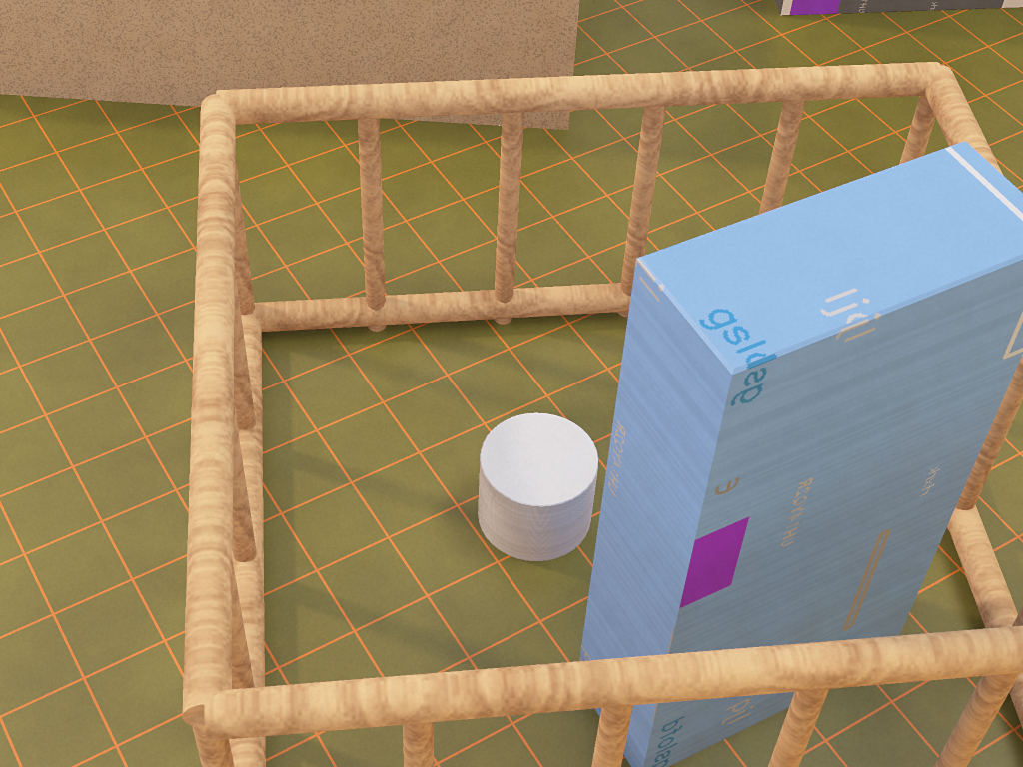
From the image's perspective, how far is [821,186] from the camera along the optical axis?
0.640 meters

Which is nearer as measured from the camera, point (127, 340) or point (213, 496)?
point (213, 496)

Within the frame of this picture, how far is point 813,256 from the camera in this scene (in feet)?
1.116

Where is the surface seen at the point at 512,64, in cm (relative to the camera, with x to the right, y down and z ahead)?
(0.1, -13.3, 63.3)

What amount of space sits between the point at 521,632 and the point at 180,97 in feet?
0.987

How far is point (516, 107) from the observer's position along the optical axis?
49.9 centimetres

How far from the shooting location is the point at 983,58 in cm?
70.3

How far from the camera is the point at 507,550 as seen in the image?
507mm

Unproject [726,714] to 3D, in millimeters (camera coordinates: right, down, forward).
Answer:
(64, 99, 452)

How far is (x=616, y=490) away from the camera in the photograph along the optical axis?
1.296ft

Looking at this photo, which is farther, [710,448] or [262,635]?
[262,635]

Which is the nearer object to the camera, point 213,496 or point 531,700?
point 531,700

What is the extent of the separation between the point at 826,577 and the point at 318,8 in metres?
0.332

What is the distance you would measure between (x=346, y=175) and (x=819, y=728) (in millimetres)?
302

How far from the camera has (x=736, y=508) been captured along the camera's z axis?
1.184 feet

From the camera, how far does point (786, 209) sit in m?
0.350

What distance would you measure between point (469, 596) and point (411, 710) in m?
0.151

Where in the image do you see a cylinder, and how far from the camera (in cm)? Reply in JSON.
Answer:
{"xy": [536, 486], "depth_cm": 48.9}
